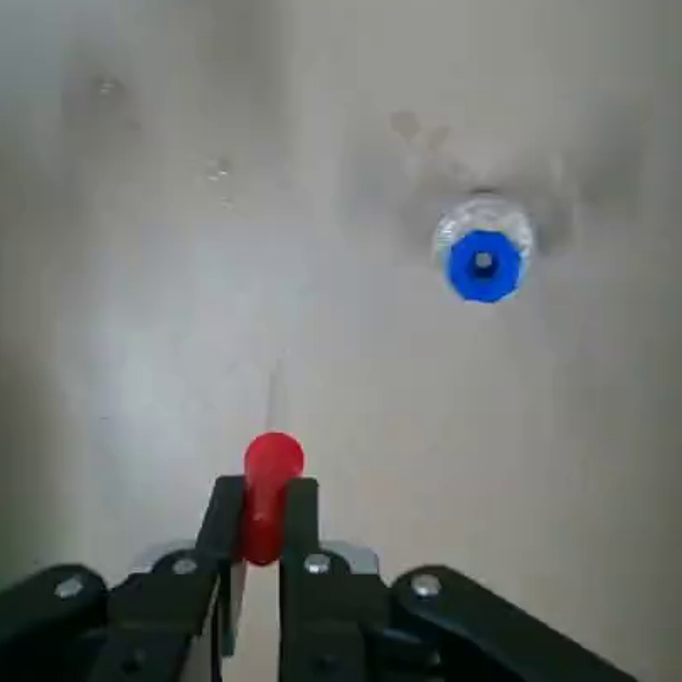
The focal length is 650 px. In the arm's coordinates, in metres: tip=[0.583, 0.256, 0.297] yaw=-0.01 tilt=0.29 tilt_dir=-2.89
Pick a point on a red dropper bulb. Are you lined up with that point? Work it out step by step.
Red dropper bulb: at (268, 475)
Where the gripper would land: (416, 282)
Offset right in the image ~ 0.001 m
Offset up in the image ~ 0.010 m (measured parallel to the ground, though from here the point appears below the landing spot)
Image right, in the arm's axes = (cos(yaw), sin(yaw)) = (cos(-0.01), sin(-0.01)) = (1.000, -0.010)
Image up, in the arm's axes = (-sin(yaw), cos(yaw)) = (0.010, 1.000)
Move = offset right * image right + offset up * image up = 0.001 * (1.000, -0.010) + 0.010 * (0.010, 1.000) = (0.001, 0.010) m
New position = tip + move = (0.583, 0.256) + (0.001, 0.010) = (0.584, 0.266) m
Length of the move = sqrt(0.001**2 + 0.010**2) = 0.010 m
Lined up (within 0.02 m)? 0.010 < 0.02, so yes
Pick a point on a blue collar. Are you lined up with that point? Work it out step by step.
Blue collar: at (484, 260)
Where the gripper would land: (416, 282)
Offset right in the image ~ 0.044 m
Offset up in the image ~ 0.031 m
Image right, in the arm's axes = (cos(yaw), sin(yaw)) = (cos(-0.01), sin(-0.01)) = (1.000, -0.010)
Image up, in the arm's axes = (-sin(yaw), cos(yaw)) = (0.010, 1.000)
Move = offset right * image right + offset up * image up = 0.044 * (1.000, -0.010) + 0.031 * (0.010, 1.000) = (0.044, 0.031) m
New position = tip + move = (0.583, 0.256) + (0.044, 0.031) = (0.627, 0.287) m
Length of the move = sqrt(0.044**2 + 0.031**2) = 0.054 m
Lined up (within 0.02 m)? 0.054 >= 0.02, so no
